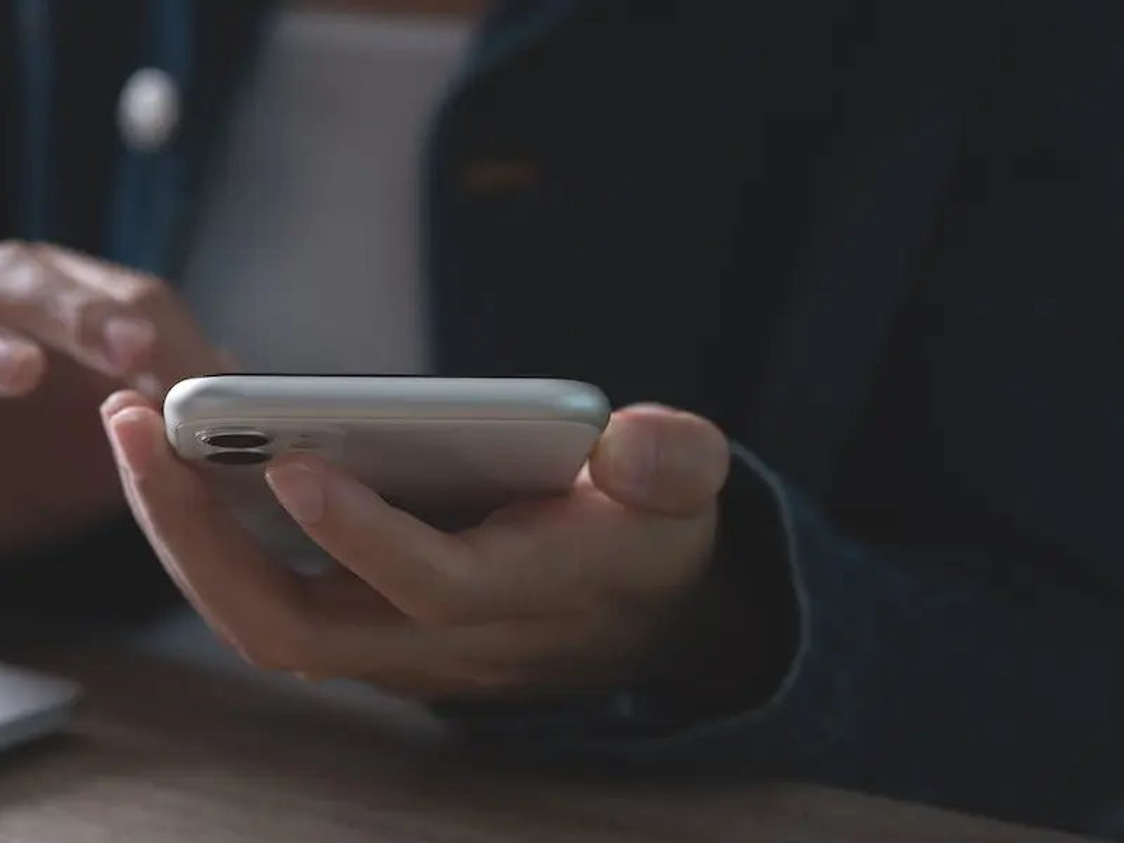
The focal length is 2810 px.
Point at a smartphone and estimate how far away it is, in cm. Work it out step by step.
Pixel: (384, 441)
Edges: (172, 446), (596, 439)
Size in the image = √((596 - 172)² + (446 - 439)²) = 424 px
Physical size ≈ 6.8 cm
Depth = focal length × physical size / size in the image = 2810 × 6.8 / 424 = 45.1 cm
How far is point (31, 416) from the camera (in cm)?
63.0
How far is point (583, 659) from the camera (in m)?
0.533
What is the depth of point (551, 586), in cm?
49.4
